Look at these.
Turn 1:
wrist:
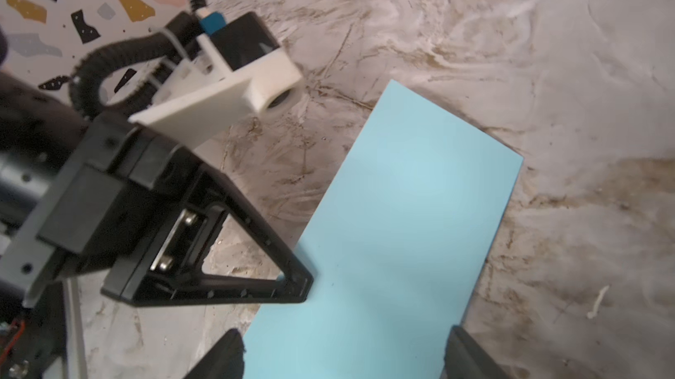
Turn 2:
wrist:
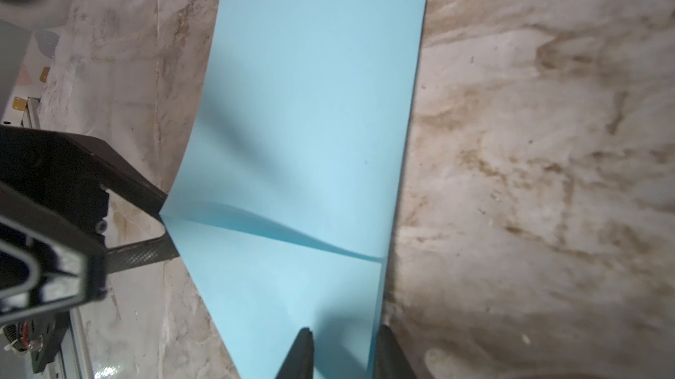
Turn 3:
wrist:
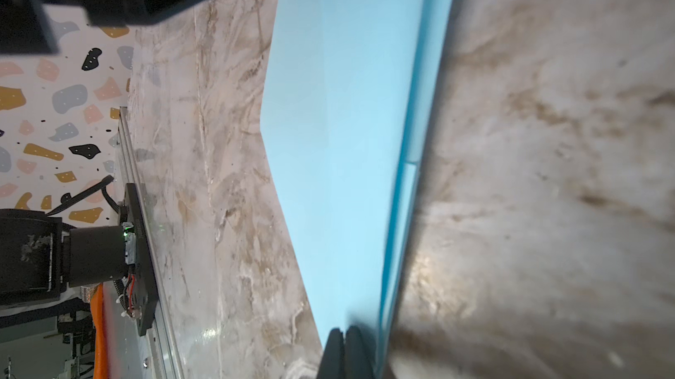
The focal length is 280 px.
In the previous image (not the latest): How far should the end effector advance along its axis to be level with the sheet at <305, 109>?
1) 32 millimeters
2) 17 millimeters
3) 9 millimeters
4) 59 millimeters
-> 4
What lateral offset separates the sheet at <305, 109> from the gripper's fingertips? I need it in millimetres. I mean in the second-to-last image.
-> Left: 16 millimeters
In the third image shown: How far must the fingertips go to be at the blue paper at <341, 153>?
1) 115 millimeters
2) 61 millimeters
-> 2
